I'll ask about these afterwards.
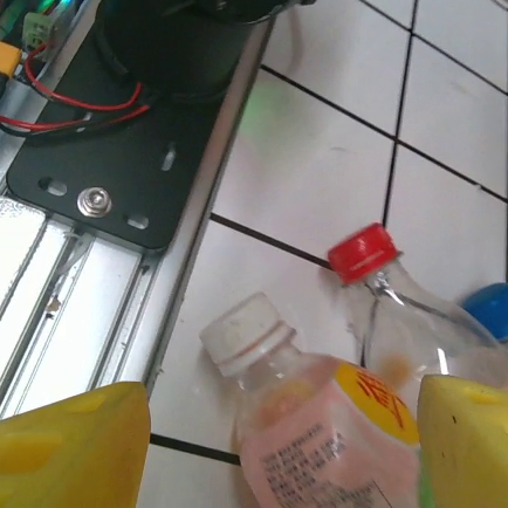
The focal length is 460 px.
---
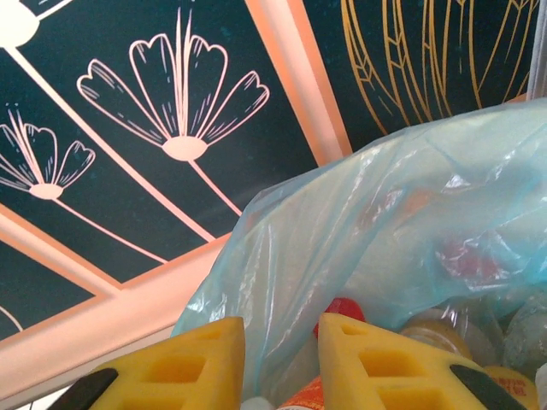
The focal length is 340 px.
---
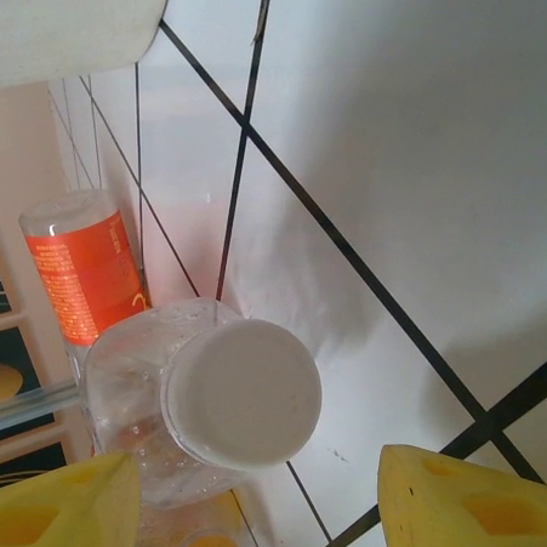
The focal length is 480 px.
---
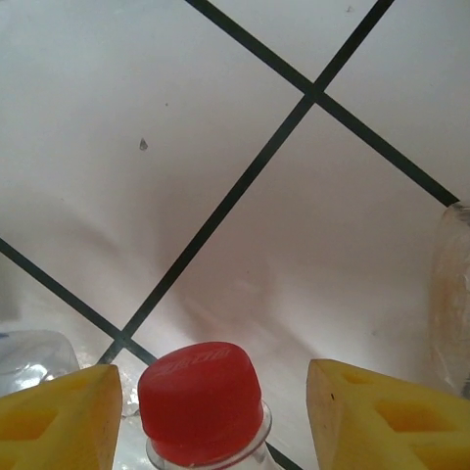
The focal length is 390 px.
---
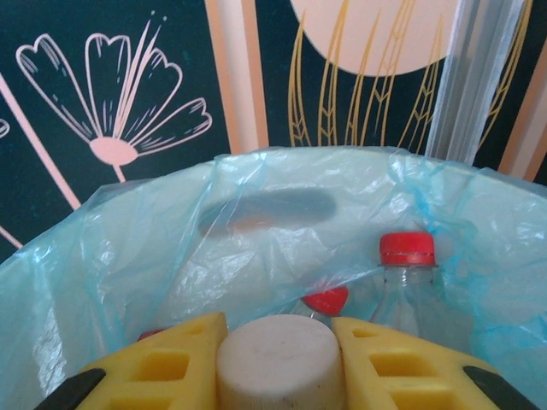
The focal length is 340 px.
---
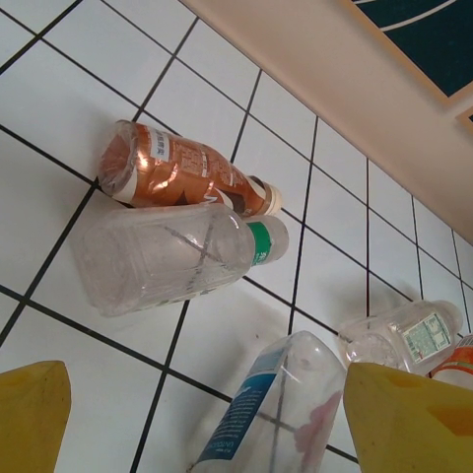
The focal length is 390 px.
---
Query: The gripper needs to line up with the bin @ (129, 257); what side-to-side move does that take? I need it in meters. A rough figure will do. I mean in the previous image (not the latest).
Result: 0.07 to the left
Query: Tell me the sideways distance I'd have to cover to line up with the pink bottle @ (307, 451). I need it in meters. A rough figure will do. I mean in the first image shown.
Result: 0.01 to the right
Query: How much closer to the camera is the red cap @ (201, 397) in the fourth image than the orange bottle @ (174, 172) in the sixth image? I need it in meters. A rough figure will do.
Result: 0.17
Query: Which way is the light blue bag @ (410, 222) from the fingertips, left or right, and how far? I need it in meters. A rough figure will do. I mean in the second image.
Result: 0.07 to the right
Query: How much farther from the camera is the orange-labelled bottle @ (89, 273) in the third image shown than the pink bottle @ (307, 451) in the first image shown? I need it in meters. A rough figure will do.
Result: 0.14
